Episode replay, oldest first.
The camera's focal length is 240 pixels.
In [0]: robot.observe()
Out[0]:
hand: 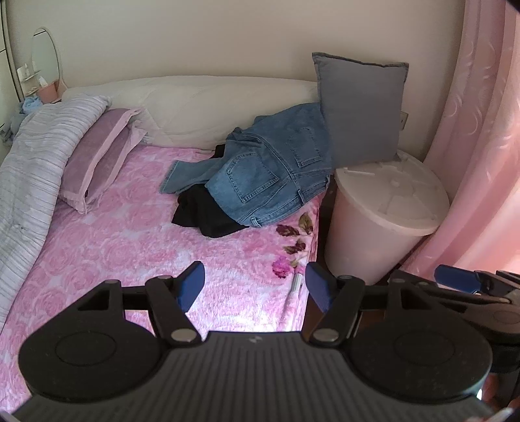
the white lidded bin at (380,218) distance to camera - 67.0 centimeters.
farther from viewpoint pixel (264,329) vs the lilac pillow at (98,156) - The lilac pillow at (98,156).
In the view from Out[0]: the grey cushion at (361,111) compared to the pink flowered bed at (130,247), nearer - The pink flowered bed.
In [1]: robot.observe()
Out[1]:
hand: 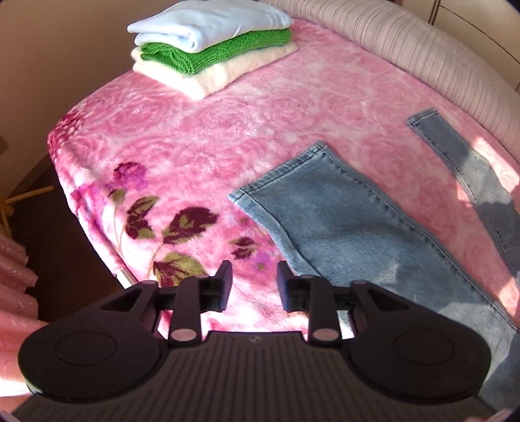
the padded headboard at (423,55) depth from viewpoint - 43.9 centimeters.
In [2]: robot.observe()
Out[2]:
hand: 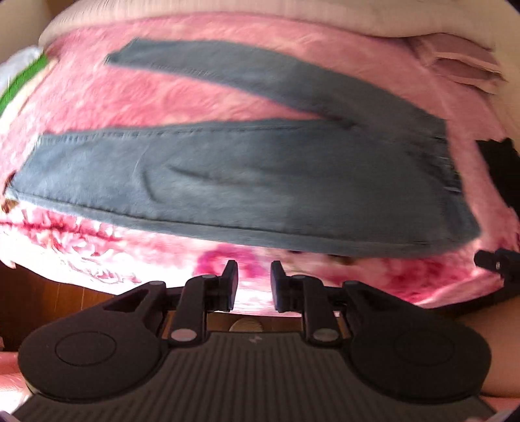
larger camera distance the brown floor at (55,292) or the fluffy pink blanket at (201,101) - The brown floor.
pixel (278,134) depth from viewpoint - 38.3 centimeters.
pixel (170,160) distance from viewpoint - 34.9 centimeters.
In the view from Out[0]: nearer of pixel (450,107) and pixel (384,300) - Pixel (384,300).
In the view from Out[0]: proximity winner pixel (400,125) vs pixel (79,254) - Pixel (79,254).
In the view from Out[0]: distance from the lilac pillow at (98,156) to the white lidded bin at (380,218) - 93.3 centimeters.
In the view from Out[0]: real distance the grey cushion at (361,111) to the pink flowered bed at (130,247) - 82.5 centimeters.
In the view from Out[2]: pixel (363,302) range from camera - 7.6 centimeters.
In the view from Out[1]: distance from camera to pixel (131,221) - 26.3 centimeters.
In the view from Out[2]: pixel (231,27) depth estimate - 57.6 centimeters.
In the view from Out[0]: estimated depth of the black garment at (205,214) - 64.9 centimeters.
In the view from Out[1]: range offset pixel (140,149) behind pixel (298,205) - 4.3 centimeters.
